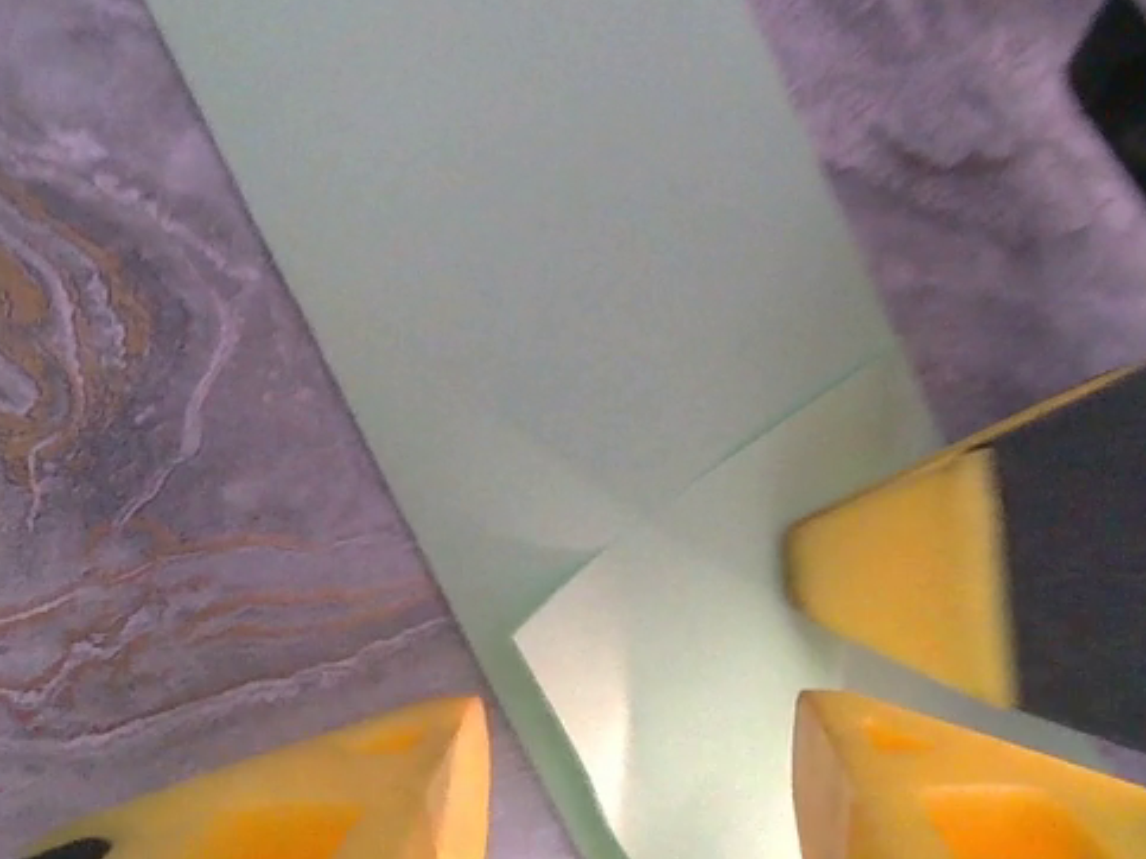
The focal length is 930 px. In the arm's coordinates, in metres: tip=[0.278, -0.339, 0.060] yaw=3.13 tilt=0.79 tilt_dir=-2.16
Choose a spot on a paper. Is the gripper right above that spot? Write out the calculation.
Paper: pixel (487, 86)
Spot straight below the gripper: (485, 697)
Gap right in the picture ≈ -0.003 m
Gap up in the picture ≈ 0.091 m
Picture right, in the arm's axes = (cos(yaw), sin(yaw)) = (cos(3.13), sin(3.13)) = (-1.000, 0.012)
Picture up, in the arm's axes = (-sin(yaw), cos(yaw)) = (-0.012, -1.000)
Move = gap right × picture right + gap up × picture up = -0.003 × (-1.000, 0.012) + 0.091 × (-0.012, -1.000) = (0.002, -0.091) m
New position = tip + move = (0.278, -0.339) + (0.002, -0.091) = (0.280, -0.430) m
Distance to move = √(0.002² + (-0.091)²) = 0.091 m
Lined up (within 0.02 m)? 0.091 ≥ 0.02, so no
